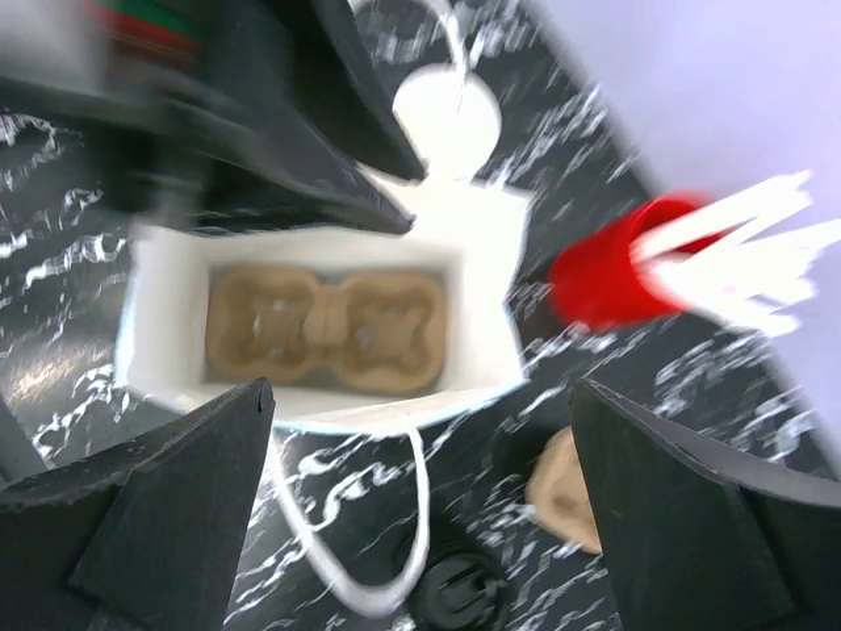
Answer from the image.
Direction to move the gripper sideways, toward the red cup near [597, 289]: right.
If the robot picked up the red cup, it would carry it to the brown pulp cup carrier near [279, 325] by moving it to the left in the frame.
